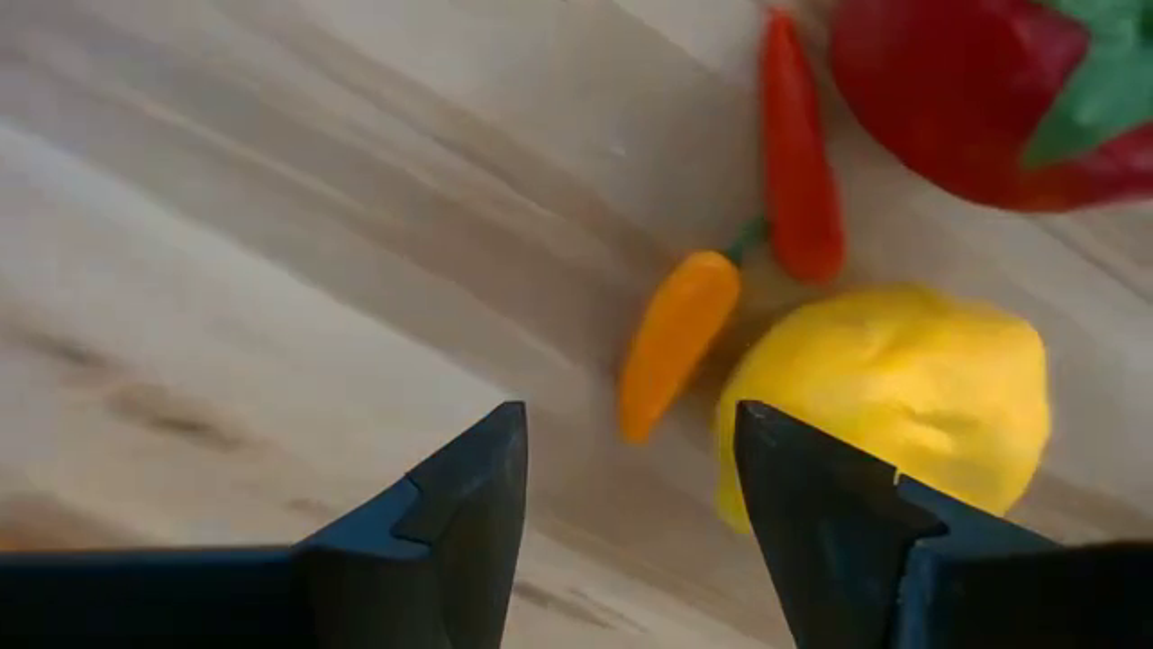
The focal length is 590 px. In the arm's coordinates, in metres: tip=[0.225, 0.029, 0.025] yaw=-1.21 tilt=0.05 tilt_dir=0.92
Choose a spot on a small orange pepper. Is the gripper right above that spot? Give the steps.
Small orange pepper: at (671, 339)
Where the gripper would land: (635, 367)
Offset right in the image ~ 0.007 m
Offset up in the image ~ 0.007 m
Image right, in the arm's axes = (cos(yaw), sin(yaw)) = (cos(-1.21), sin(-1.21)) = (0.353, -0.936)
Image up, in the arm's axes = (-sin(yaw), cos(yaw)) = (0.936, 0.353)
Move = offset right * image right + offset up * image up = 0.007 * (0.353, -0.936) + 0.007 * (0.936, 0.353) = (0.009, -0.004) m
Goal = tip + move = (0.225, 0.029) + (0.009, -0.004) = (0.234, 0.025) m
Length of the move = sqrt(0.009**2 + (-0.004)**2) = 0.010 m
Lined up (within 0.02 m)? 0.010 < 0.02, so yes
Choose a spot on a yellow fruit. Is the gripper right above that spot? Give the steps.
Yellow fruit: at (910, 401)
Where the gripper would land: (635, 367)
Offset right in the image ~ 0.050 m
Offset up in the image ~ 0.003 m
Image right, in the arm's axes = (cos(yaw), sin(yaw)) = (cos(-1.21), sin(-1.21)) = (0.353, -0.936)
Image up, in the arm's axes = (-sin(yaw), cos(yaw)) = (0.936, 0.353)
Move = offset right * image right + offset up * image up = 0.050 * (0.353, -0.936) + 0.003 * (0.936, 0.353) = (0.020, -0.046) m
Goal = tip + move = (0.225, 0.029) + (0.020, -0.046) = (0.245, -0.017) m
Length of the move = sqrt(0.020**2 + (-0.046)**2) = 0.050 m
Lined up (within 0.02 m)? 0.050 >= 0.02, so no
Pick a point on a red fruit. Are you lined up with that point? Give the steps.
Red fruit: at (982, 82)
Where the gripper would land: (635, 367)
Offset right in the image ~ 0.045 m
Offset up in the image ~ 0.059 m
Image right, in the arm's axes = (cos(yaw), sin(yaw)) = (cos(-1.21), sin(-1.21)) = (0.353, -0.936)
Image up, in the arm's axes = (-sin(yaw), cos(yaw)) = (0.936, 0.353)
Move = offset right * image right + offset up * image up = 0.045 * (0.353, -0.936) + 0.059 * (0.936, 0.353) = (0.071, -0.021) m
Goal = tip + move = (0.225, 0.029) + (0.071, -0.021) = (0.296, 0.008) m
Length of the move = sqrt(0.071**2 + (-0.021)**2) = 0.074 m
Lined up (within 0.02 m)? 0.074 >= 0.02, so no
